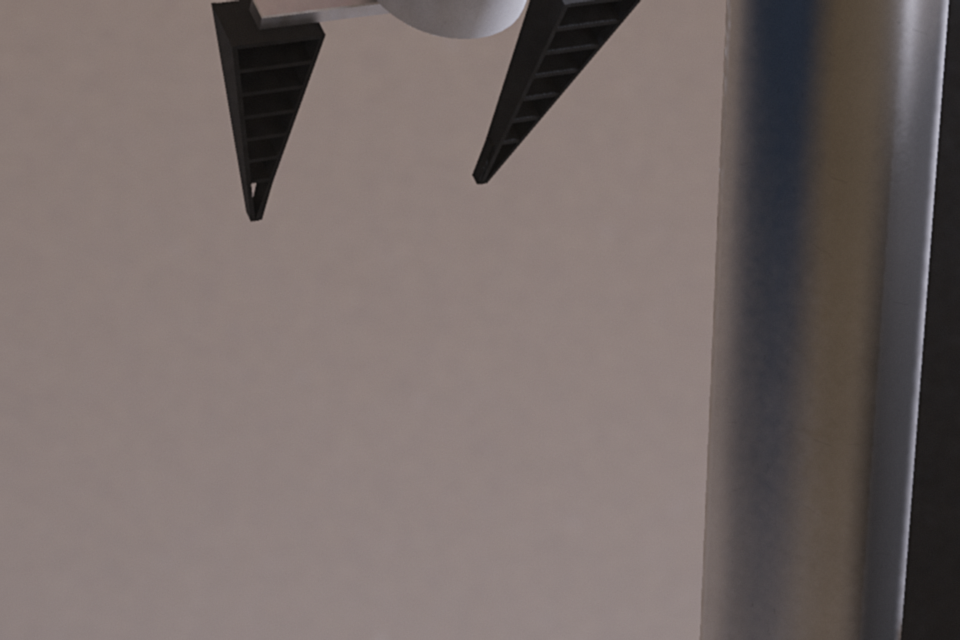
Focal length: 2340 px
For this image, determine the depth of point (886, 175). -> That's 0.512 metres.
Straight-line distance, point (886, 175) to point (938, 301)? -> They're about 0.167 metres apart.
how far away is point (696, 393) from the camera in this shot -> 3.319 metres, roughly.
